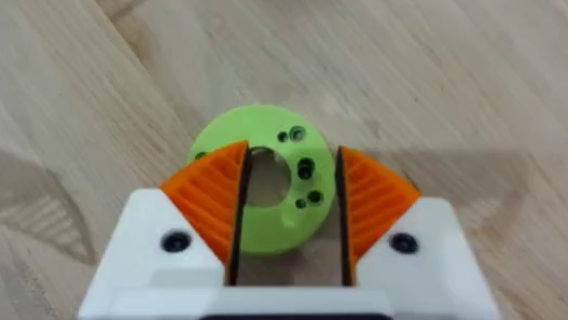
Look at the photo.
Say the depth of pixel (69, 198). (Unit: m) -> 0.256
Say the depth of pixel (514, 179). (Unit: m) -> 0.241
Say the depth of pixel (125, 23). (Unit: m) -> 0.263
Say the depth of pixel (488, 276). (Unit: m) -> 0.237
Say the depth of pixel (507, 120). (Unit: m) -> 0.244
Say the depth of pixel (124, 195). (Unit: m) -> 0.254
